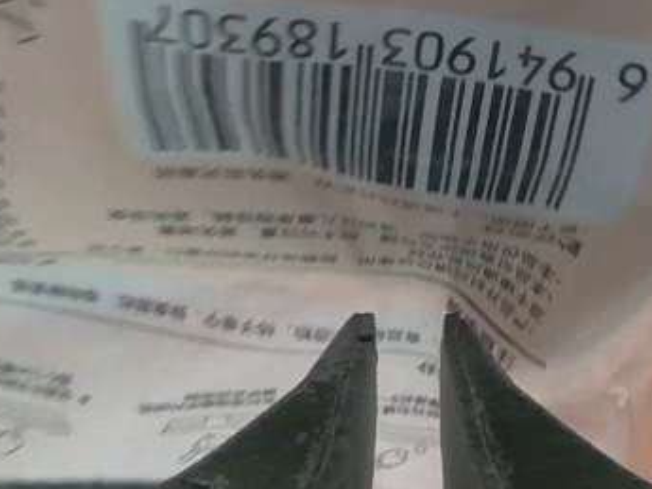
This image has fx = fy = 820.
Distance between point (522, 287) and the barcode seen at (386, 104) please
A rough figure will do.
Looks like 5cm.
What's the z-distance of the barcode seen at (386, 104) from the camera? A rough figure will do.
It's 11cm away.
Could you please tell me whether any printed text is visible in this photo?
Yes, there is printed text.
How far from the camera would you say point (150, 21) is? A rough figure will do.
It's 11cm away.
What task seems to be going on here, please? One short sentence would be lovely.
The gripper seems to be reaching towards a printed package, perhaps to pick it up.
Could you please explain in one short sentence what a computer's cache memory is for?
Cache memory keeps frequently used data close to the processor so that it can be accessed more quickly.
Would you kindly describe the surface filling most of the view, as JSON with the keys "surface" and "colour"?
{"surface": "wrinkled printed packaging", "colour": "pale pink and white"}
